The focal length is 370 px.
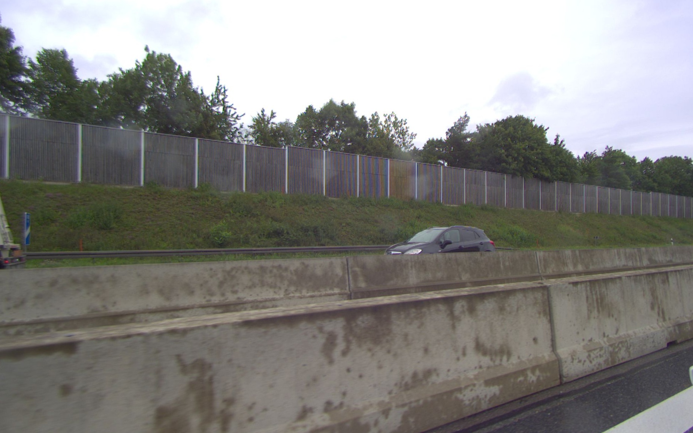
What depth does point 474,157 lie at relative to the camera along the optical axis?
5061 cm

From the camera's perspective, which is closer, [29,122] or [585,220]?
[29,122]

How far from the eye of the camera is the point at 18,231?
493 inches

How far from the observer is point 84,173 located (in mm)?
27530

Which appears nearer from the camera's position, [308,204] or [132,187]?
[132,187]

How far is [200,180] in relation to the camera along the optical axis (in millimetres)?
31231

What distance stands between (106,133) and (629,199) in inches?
3265

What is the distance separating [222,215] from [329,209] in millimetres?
10021

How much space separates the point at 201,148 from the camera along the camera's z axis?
31688 millimetres

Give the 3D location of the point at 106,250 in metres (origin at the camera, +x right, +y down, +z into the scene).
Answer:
(-12.01, 1.66, 18.56)

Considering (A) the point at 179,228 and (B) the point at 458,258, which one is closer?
(B) the point at 458,258

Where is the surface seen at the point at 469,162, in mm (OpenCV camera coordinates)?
(16100, -6790, 48463)

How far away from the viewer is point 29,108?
2861 centimetres

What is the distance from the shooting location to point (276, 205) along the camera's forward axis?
31346 millimetres

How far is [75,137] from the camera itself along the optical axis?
1077 inches

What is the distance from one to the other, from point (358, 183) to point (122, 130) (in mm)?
21643

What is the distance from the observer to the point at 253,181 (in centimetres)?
3381

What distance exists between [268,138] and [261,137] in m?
0.77

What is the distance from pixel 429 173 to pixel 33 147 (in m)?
36.9

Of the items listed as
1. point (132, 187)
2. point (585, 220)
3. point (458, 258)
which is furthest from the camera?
point (585, 220)

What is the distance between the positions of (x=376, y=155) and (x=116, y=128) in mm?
24146

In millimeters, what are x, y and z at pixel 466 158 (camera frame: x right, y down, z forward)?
(15747, -7284, 48583)

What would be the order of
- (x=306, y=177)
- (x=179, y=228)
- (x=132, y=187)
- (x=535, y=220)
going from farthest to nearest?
(x=535, y=220) > (x=306, y=177) > (x=132, y=187) > (x=179, y=228)
